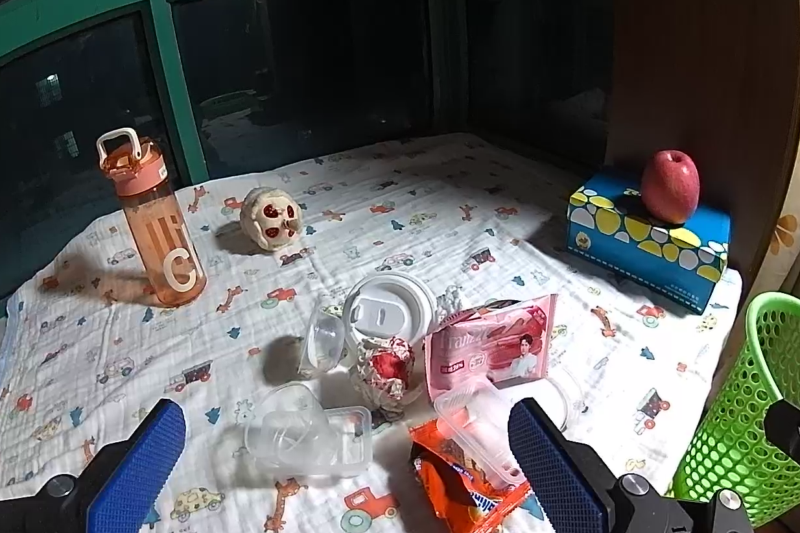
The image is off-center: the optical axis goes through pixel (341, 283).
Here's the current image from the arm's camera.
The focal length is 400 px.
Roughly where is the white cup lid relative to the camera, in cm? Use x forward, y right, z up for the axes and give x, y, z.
37.0, 4.1, -1.6
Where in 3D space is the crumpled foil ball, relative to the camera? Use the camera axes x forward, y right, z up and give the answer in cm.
31.2, 3.5, -7.0
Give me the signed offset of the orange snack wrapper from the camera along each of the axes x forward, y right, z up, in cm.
23.4, 8.1, -13.2
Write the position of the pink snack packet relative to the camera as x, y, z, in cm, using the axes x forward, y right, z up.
31.3, 12.5, -4.6
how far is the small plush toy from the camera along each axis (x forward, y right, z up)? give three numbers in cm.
53.3, -9.9, 9.6
